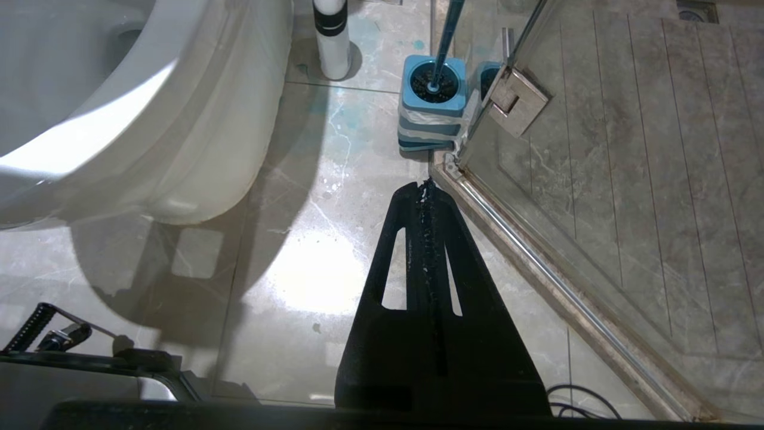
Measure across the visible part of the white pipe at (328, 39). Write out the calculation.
Actual size ≈ 5.9 cm
Endpoints: (317, 41), (349, 38)
Size in the image = √((349 − 317)² + (41 − 38)²) = 32 px
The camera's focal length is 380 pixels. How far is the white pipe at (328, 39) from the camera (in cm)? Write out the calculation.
Distance from the camera = focal length × actual size / size in the image = 380 × 5.9 / 32 = 70.1 cm
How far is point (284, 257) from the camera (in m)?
0.688
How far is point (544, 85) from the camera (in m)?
0.416
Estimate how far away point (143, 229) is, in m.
0.685
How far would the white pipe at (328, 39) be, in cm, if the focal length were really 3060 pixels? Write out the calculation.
Distance from the camera = focal length × actual size / size in the image = 3060 × 5.9 / 32 = 564.2 cm
